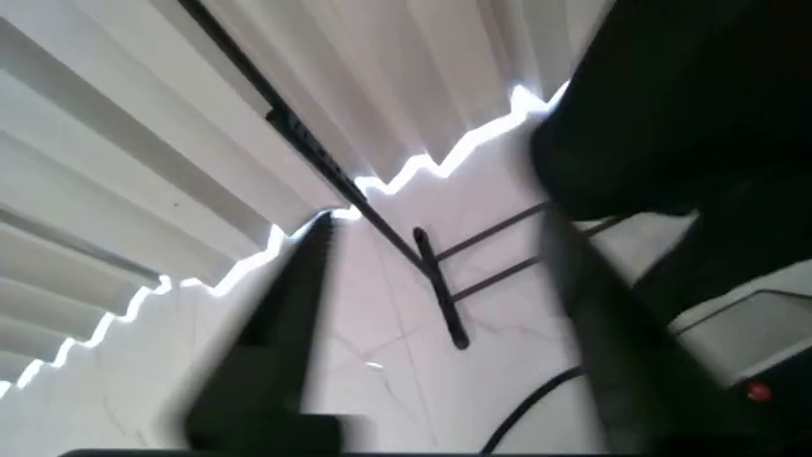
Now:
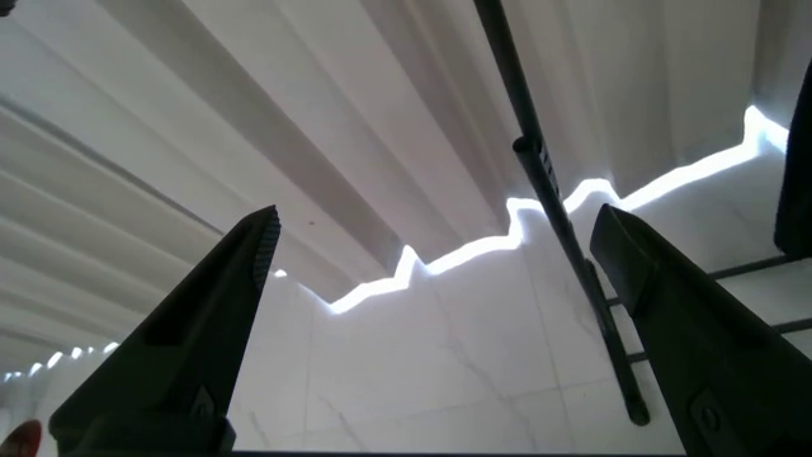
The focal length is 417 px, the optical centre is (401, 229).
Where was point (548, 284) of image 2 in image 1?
[392, 249]
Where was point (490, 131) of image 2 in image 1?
[319, 123]
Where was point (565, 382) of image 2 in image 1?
[409, 325]
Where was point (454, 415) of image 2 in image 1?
[324, 376]
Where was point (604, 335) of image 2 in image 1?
[434, 285]
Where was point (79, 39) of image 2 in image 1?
out of view
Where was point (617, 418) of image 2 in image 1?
[447, 349]
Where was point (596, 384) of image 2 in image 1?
[433, 320]
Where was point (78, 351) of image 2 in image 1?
out of view
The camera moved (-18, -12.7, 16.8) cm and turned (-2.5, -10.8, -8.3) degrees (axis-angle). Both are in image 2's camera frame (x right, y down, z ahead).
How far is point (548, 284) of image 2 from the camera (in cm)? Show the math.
Same point in image 1: (392, 249)
Lens distortion: small
With the camera's turn undone = (392, 249) rotated by (2.5, 10.8, 8.3) degrees = (469, 235)
Disparity in x = 469 − 548 = -79 px
Pixels from centre = 469 − 401 = 68 px
Depth = (focal length × move right − pixels from centre × move ahead) ÷ disparity = (417 × (-18) − 68 × 16.8) ÷ (-79) = (-7506 − 1142.4) ÷ (-79) = -8648.4 ÷ (-79) = 109.5 cm
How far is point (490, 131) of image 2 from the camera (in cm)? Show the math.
Same point in image 1: (319, 123)
Lens distortion: small
With the camera's turn undone = (319, 123) rotated by (2.5, 10.8, 8.3) degrees = (415, 100)
Disparity in x = 415 − 490 = -75 px
Pixels from centre = 415 − 401 = 14 px
Depth = (focal length × move right − pixels from centre × move ahead) ÷ disparity = (417 × (-18) − 14 × 16.8) ÷ (-75) = (-7506 − 235.2) ÷ (-75) = -7741.2 ÷ (-75) = 103.2 cm
